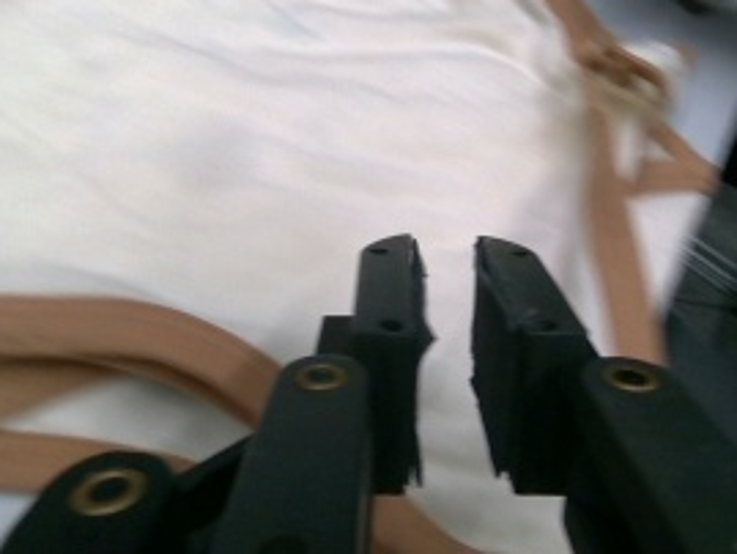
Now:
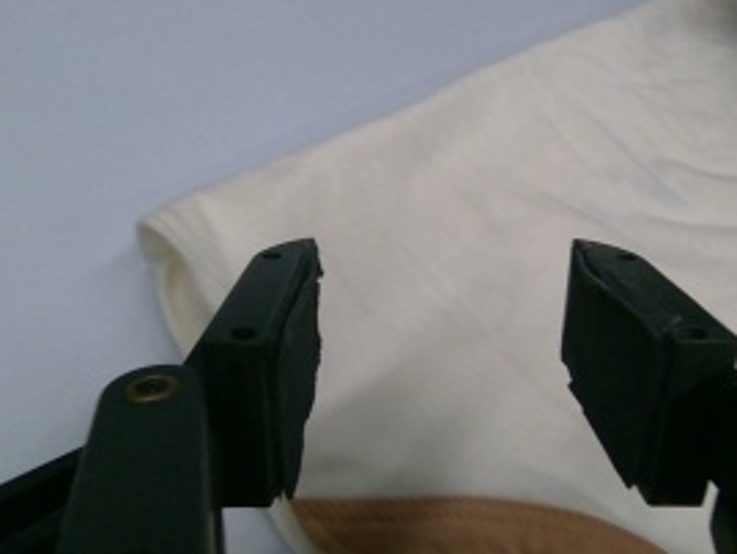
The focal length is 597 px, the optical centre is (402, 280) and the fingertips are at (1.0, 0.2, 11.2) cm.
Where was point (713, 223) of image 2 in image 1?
[342, 52]
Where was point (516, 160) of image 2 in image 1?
[125, 3]
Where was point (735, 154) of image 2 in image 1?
out of view
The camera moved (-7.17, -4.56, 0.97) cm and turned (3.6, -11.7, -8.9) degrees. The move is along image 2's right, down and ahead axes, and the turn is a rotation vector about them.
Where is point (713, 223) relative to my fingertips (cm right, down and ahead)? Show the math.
Match in image 1: (342, 52)
Lens distortion: small
Corrected for the turn = (342, 52) rotated by (-3.6, 11.7, 8.9) degrees = (497, 96)
Parallax in x = 497 - 713 = -216 px
Pixels from centre = 497 - 402 = 95 px
Depth = (focal length · move right - pixels from centre · move ahead) / parallax = (597 · (-7.17) - 95 · 0.97) / (-216) = (-4280.49 - 92.15) / (-216) = -4372.64 / (-216) = 20.2 cm
Right of the camera = (x - centre x) · depth / focal length = (713 - 402) · 20.2 / 597 = 10.5 cm
Down from the camera = (y - centre y) · depth / focal length = (223 - 280) · 20.2 / 597 = -1.9 cm
Offset = (right, down, depth) - fingertips = (10.5, -1.9, 20.2) - (1.0, 0.2, 11.2) = (9.5, -2.1, 9.0) cm
Between the fingers? no
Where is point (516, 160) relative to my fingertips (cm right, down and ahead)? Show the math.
Match in image 1: (125, 3)
Lens distortion: small
Corrected for the turn = (125, 3) rotated by (-3.6, 11.7, 8.9) degrees = (305, 36)
Parallax in x = 305 - 516 = -211 px
Pixels from centre = 305 - 402 = -97 px
Depth = (focal length · move right - pixels from centre · move ahead) / parallax = (597 · (-7.17) - (-97) · 0.97) / (-211) = (-4280.49 - (-94.09)) / (-211) = -4186.4 / (-211) = 19.8 cm
Right of the camera = (x - centre x) · depth / focal length = (516 - 402) · 19.8 / 597 = 3.8 cm
Down from the camera = (y - centre y) · depth / focal length = (160 - 280) · 19.8 / 597 = -4.0 cm
Offset = (right, down, depth) - fingertips = (3.8, -4.0, 19.8) - (1.0, 0.2, 11.2) = (2.8, -4.2, 8.6) cm
Between the fingers? no
